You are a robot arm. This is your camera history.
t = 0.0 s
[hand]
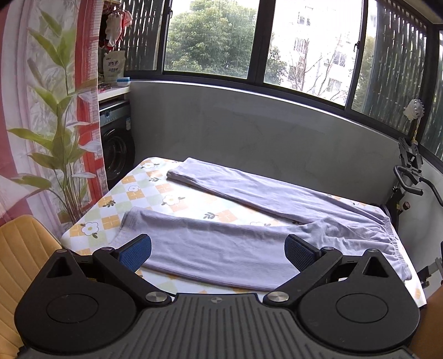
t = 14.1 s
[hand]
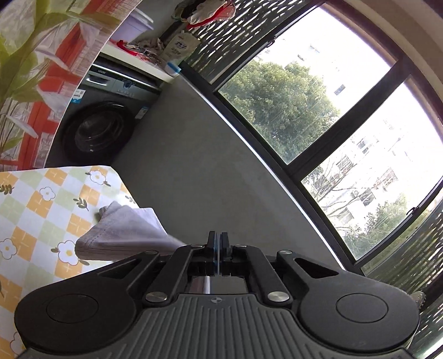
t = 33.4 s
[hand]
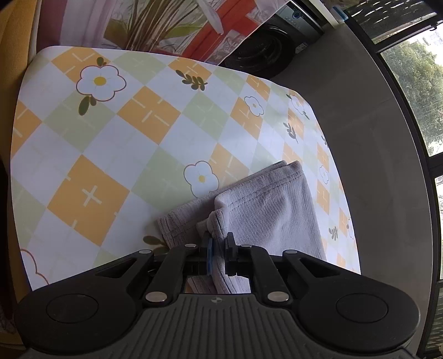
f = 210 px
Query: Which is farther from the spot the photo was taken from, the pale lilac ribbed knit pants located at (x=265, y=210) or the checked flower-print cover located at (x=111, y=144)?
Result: the pale lilac ribbed knit pants
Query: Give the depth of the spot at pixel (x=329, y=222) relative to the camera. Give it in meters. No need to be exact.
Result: about 0.36 m
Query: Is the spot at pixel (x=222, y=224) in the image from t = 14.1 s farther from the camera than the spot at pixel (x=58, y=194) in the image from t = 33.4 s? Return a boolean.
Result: true
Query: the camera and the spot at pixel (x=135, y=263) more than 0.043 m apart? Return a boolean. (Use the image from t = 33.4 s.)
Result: true
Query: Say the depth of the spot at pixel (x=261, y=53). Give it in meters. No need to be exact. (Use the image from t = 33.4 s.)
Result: about 0.97 m
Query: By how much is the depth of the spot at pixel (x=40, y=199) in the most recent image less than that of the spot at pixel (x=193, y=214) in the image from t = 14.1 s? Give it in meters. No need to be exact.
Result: 1.07 m
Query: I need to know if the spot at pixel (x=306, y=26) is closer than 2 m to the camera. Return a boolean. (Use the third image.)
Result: true
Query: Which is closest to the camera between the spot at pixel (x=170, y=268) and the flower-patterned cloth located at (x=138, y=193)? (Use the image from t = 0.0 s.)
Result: the spot at pixel (x=170, y=268)
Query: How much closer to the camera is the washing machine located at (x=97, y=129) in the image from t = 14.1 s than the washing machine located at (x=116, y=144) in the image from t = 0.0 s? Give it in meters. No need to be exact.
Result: 0.31 m
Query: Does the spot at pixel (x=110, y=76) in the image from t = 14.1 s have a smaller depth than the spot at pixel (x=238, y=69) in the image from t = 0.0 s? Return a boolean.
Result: true
